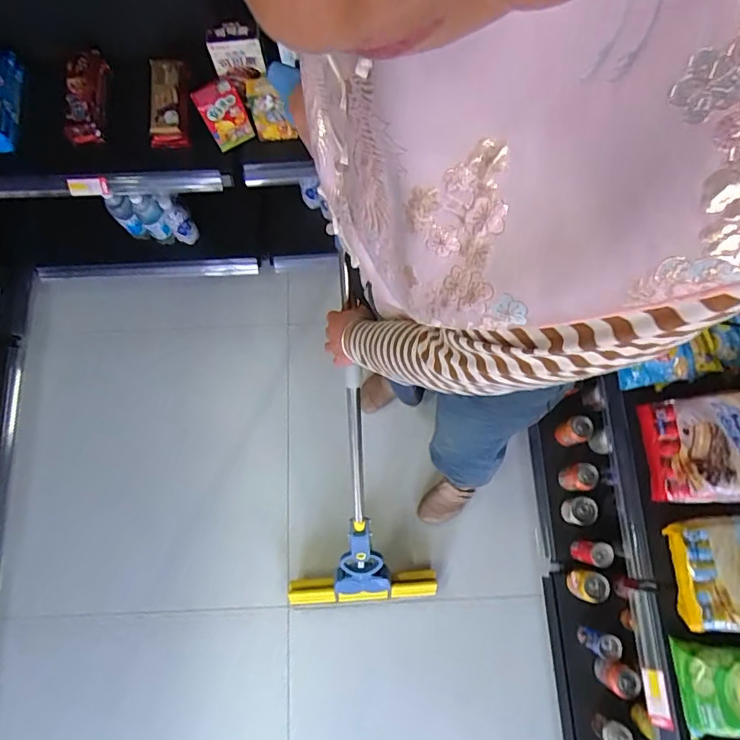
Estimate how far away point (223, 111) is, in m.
1.149
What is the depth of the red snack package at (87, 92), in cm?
120.2
